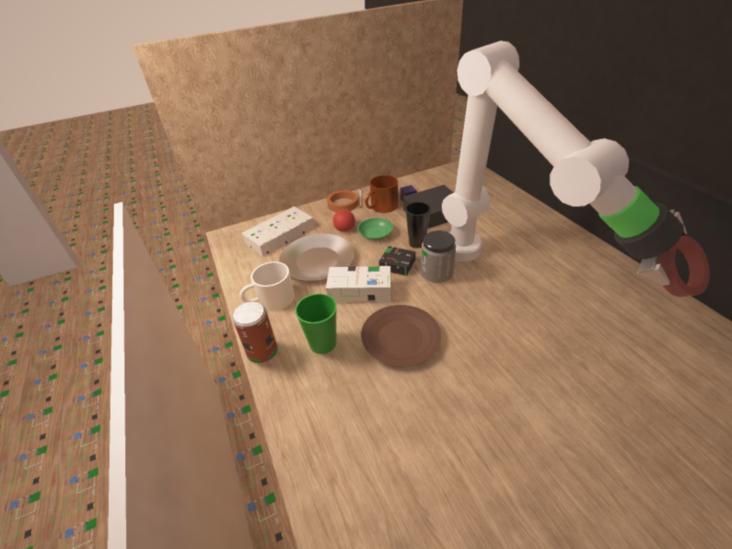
the box located at (x=398, y=260) depth estimate = 41.1 inches
the cup located at (x=417, y=222) depth estimate = 41.7 inches
the surface at (x=649, y=240) depth estimate = 25.4 inches
